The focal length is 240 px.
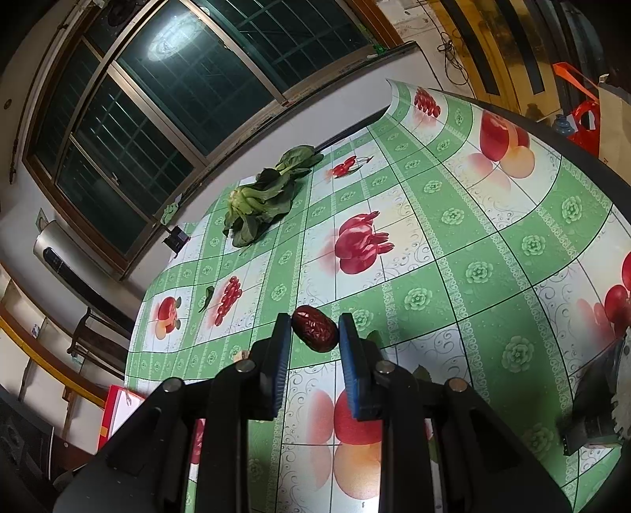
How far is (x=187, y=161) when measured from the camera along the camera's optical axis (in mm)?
1350

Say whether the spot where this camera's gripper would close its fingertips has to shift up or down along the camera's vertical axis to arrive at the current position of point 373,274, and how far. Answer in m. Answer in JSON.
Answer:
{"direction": "up", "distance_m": 0.024}

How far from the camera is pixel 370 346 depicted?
0.094 meters

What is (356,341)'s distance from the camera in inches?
3.72

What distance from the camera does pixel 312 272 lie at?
259 millimetres

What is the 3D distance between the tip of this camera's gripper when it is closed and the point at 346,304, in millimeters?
79

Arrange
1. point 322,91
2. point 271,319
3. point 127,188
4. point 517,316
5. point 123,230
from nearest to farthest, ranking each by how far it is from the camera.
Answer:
point 517,316 < point 271,319 < point 322,91 < point 127,188 < point 123,230

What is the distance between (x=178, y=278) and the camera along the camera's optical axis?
43.8cm

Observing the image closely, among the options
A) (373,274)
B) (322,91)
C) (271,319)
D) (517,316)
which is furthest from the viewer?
(322,91)

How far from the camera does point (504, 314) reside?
0.114 m

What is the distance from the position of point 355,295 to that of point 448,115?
0.870 ft

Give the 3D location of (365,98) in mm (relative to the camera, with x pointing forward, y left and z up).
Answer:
(974, -255, 788)

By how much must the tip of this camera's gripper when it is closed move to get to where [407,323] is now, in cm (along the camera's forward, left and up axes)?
(2.8, -6.5, -0.8)

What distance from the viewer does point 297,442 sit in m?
0.141

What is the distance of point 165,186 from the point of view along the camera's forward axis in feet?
4.765

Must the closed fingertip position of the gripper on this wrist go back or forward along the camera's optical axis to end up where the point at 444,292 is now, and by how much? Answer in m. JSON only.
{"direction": "forward", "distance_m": 0.023}

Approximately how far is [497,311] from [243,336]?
0.245 m

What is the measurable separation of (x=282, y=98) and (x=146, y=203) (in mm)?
1212

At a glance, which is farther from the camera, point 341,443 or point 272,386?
point 341,443

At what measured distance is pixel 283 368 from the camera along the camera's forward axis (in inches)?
3.49

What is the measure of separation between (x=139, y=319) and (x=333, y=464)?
53.8 cm

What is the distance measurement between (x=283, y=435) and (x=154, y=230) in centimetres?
173.1

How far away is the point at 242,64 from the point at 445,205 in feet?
4.536

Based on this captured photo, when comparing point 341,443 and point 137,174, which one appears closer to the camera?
point 341,443

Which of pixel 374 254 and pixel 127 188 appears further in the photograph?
pixel 127 188

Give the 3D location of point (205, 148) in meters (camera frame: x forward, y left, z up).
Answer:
(1.251, 0.645, 0.667)

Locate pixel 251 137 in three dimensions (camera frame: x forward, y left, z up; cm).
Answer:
(108.9, 30.8, 61.5)
